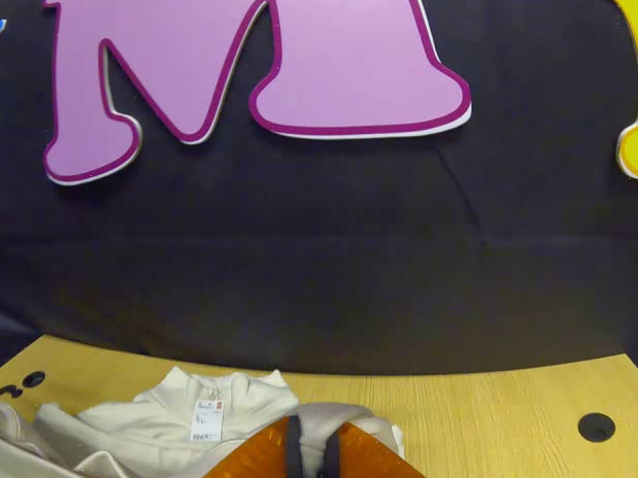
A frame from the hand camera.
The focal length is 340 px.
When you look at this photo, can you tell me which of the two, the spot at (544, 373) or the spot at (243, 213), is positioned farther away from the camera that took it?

The spot at (544, 373).

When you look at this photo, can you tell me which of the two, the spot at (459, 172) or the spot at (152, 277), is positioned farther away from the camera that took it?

The spot at (152, 277).

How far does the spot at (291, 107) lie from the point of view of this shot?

218 mm.

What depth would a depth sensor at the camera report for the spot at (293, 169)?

245 mm.

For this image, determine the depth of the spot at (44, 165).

222 mm.

